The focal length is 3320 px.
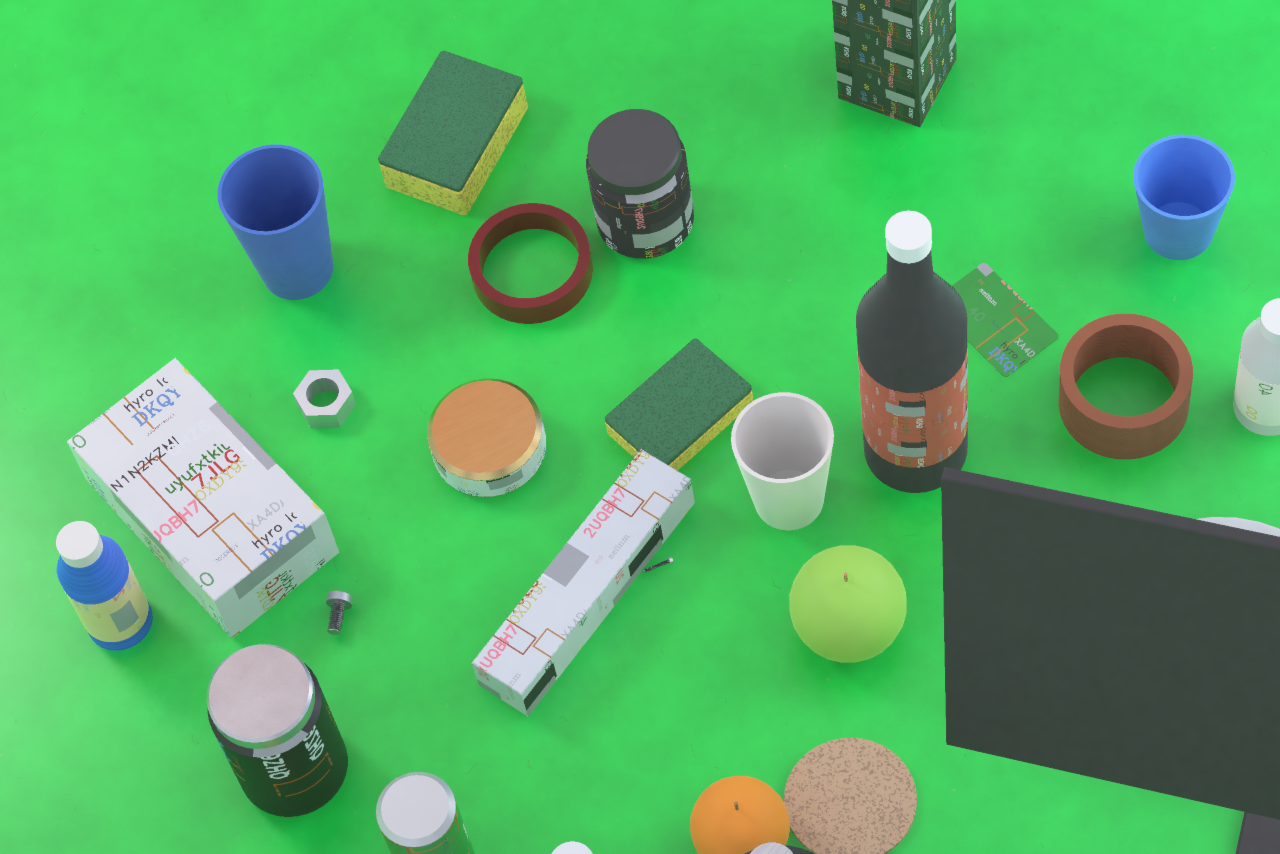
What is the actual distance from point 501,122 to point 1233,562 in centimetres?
90.0

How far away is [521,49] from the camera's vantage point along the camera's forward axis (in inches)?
103.57

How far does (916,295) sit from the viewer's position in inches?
87.01

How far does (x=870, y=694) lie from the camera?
92.11 inches

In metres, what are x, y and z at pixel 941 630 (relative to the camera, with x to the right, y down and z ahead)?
(0.214, 0.145, 2.358)

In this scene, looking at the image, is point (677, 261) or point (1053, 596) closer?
point (1053, 596)

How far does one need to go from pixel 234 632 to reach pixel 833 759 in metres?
0.445

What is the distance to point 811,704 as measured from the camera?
234.0cm

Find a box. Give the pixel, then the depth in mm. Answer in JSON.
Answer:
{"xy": [583, 582], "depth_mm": 2358}

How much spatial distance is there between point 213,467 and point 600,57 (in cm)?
47.8

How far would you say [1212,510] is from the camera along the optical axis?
93.87 inches

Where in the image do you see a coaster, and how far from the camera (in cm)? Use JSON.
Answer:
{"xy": [850, 798], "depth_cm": 229.9}

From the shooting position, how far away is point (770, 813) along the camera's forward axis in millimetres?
2244

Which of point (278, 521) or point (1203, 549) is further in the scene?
point (278, 521)

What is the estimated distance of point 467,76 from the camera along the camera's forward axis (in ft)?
8.444

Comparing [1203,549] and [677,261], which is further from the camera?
[677,261]

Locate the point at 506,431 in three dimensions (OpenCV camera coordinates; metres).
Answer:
(-0.098, 0.003, 2.427)

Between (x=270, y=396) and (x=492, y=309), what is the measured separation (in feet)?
0.589

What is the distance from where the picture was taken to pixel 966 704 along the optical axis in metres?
2.108
